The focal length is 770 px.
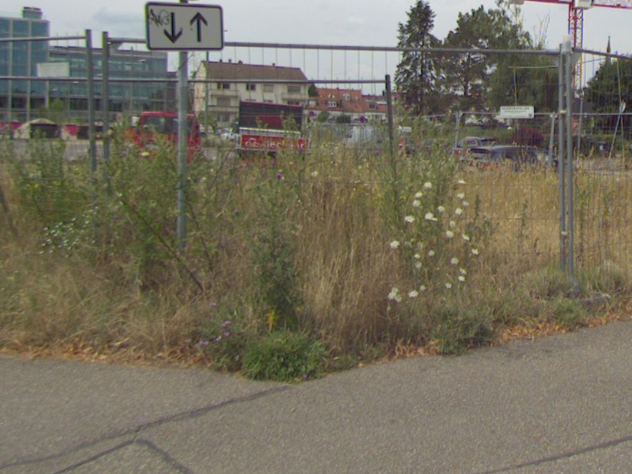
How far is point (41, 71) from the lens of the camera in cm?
615

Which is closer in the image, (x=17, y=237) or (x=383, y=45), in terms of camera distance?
(x=383, y=45)

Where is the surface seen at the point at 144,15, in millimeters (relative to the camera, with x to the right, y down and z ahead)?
(-1136, -1447, 5348)

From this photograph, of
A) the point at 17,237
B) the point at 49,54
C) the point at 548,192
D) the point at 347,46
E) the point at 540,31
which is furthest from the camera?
the point at 540,31

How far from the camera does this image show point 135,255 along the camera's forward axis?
4830 millimetres

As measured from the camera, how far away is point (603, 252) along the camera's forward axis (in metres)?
6.40

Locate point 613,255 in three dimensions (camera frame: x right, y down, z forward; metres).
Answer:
(2.58, 0.18, 6.41)

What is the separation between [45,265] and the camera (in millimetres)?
6325

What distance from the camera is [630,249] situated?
6438 mm

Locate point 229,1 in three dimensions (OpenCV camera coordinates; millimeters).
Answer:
(-622, -1664, 5685)

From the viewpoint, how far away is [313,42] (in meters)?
5.72

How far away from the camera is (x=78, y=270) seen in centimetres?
577

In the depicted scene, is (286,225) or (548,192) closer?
(286,225)

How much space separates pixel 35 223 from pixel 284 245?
2.69 metres

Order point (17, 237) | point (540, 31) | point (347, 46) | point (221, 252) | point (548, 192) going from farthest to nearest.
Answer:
point (540, 31) → point (548, 192) → point (17, 237) → point (347, 46) → point (221, 252)

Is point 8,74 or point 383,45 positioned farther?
point 8,74

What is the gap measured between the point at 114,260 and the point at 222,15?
76.7 inches

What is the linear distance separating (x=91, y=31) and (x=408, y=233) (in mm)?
2726

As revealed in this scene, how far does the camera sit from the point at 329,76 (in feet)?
19.1

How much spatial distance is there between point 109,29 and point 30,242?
1873 mm

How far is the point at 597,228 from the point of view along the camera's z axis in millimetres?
6546

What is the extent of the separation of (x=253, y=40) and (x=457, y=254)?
7.71 feet

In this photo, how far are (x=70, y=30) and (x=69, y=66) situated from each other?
265mm
